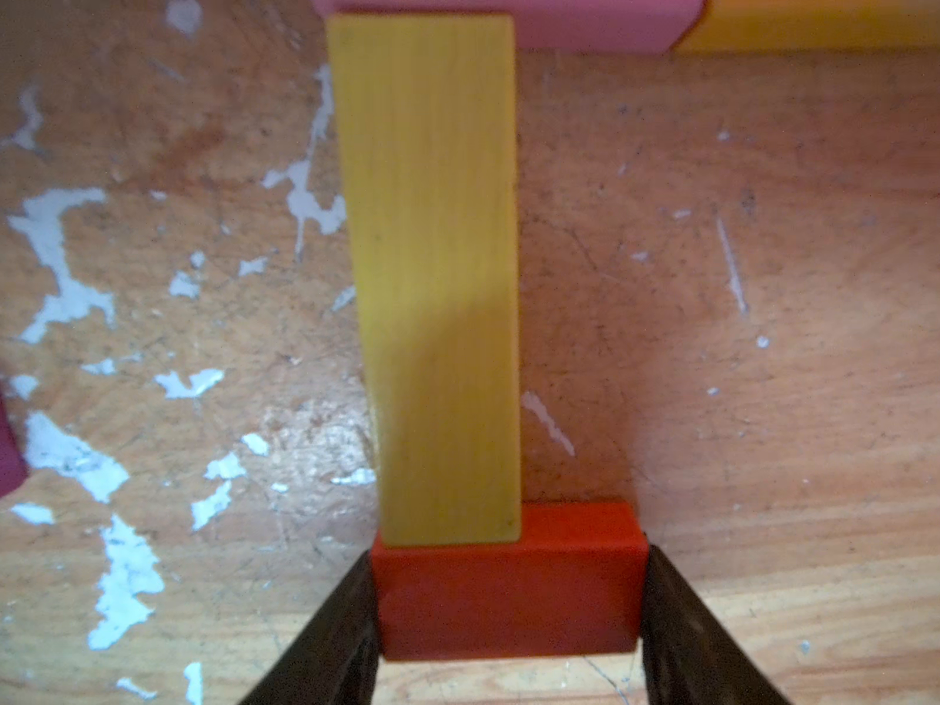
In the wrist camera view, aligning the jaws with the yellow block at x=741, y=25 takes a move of 3.8cm to the right and 10.3cm up.
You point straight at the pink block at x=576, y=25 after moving 1.0cm to the right and 10.3cm up.
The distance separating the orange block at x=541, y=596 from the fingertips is 1.0cm.
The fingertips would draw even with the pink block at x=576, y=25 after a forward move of 2.0cm.
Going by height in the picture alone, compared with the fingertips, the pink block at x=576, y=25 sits higher.
